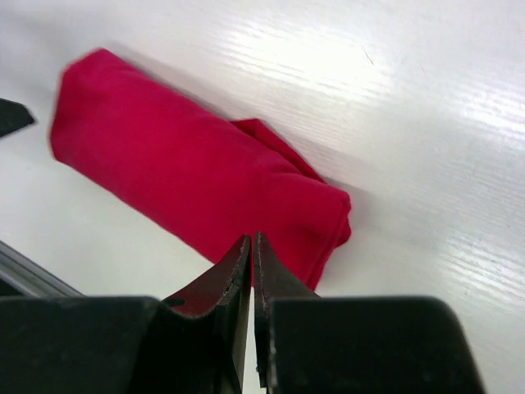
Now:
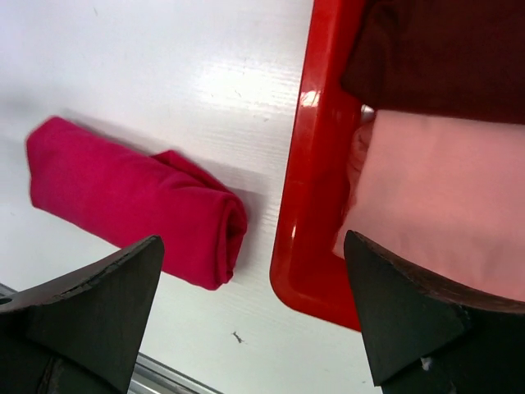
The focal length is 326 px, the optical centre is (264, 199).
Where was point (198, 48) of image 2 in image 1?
out of view
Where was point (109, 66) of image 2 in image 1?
out of view
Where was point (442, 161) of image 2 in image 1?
out of view
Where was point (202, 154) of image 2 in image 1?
[299, 131]
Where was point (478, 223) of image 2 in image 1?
out of view
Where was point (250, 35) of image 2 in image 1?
out of view
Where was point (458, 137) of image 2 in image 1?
out of view
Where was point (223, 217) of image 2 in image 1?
[339, 222]
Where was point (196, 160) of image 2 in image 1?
[289, 137]
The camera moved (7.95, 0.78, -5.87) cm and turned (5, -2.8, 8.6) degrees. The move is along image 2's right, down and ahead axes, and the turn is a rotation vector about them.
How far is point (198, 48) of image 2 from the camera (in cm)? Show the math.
Match in image 1: out of view, so can't triangulate
Depth by eye ~ 25.3 cm
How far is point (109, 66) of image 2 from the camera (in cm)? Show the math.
Match in image 1: out of view, so can't triangulate
Depth by eye ~ 28.5 cm
